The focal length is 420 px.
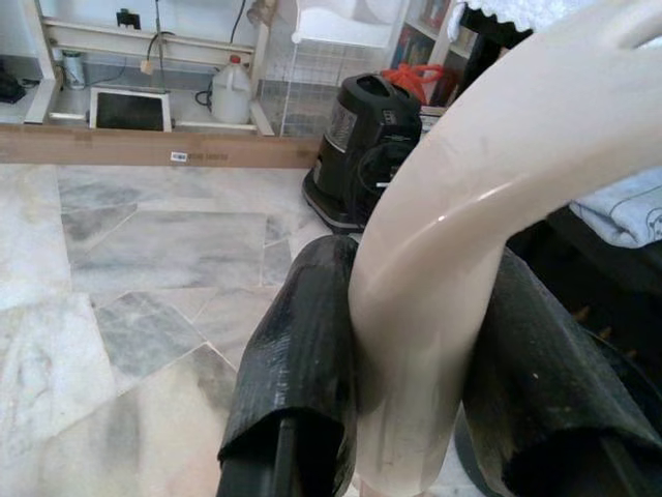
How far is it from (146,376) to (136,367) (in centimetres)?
3.0

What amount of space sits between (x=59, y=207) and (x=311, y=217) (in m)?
0.70

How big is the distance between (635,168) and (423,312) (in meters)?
0.05

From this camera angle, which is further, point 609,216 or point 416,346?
point 609,216

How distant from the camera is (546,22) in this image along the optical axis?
35.81 inches

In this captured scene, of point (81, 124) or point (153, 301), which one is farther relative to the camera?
point (81, 124)

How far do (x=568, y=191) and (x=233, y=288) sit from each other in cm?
100.2

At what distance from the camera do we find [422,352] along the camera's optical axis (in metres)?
0.06

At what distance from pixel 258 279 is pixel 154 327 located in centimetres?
27.5

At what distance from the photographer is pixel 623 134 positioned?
0.08 m

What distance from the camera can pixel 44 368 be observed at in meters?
0.79

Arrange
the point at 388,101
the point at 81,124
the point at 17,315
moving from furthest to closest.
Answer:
1. the point at 81,124
2. the point at 388,101
3. the point at 17,315

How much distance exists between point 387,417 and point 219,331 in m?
0.91

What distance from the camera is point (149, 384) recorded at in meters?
0.81

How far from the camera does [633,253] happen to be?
0.71 metres

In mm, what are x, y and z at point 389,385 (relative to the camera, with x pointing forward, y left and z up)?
(71, -10, -24)

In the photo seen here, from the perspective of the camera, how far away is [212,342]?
907 mm

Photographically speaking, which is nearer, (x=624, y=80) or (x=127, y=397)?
(x=624, y=80)

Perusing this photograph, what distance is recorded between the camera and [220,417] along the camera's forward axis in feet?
2.60

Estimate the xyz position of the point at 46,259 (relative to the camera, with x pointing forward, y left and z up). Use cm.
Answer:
(97.5, 66.9, -3.9)

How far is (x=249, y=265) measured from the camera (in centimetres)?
110.5

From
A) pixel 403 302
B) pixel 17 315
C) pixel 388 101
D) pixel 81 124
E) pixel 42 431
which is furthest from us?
pixel 81 124

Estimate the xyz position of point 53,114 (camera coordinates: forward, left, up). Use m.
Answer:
(1.335, 0.892, 0.410)
